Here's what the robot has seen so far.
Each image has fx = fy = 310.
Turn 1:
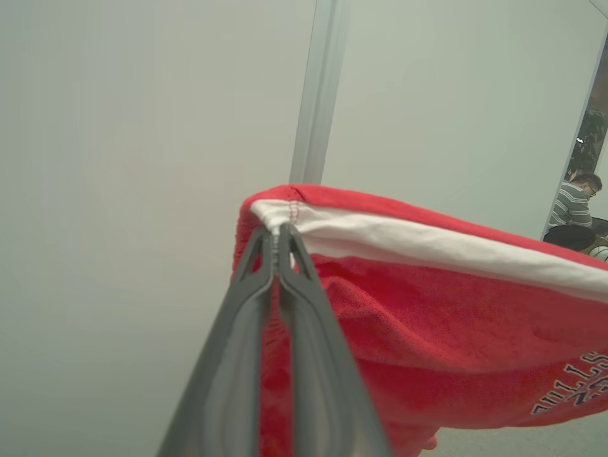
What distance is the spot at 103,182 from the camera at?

14.2 inches

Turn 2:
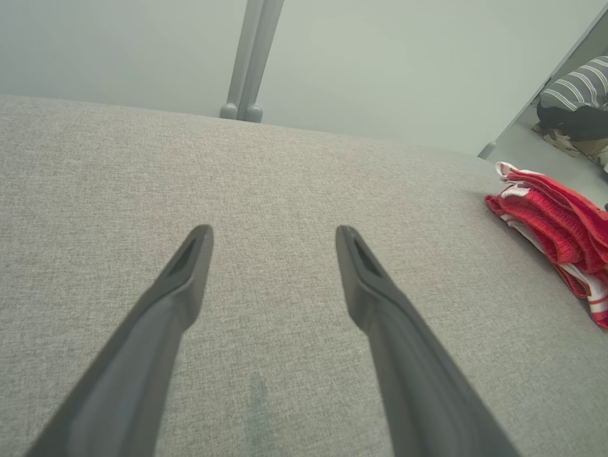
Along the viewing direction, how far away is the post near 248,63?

23.8 inches

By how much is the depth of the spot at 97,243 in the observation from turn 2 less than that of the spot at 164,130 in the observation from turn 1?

8.4 inches

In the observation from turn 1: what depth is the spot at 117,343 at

17.1 inches

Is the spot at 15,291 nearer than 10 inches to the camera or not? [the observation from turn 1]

no

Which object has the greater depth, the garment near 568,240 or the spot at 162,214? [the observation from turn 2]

the garment near 568,240

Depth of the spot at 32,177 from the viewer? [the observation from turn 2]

7.2 inches

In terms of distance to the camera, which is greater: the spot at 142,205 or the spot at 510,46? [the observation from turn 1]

the spot at 510,46

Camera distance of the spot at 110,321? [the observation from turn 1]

16.5 inches

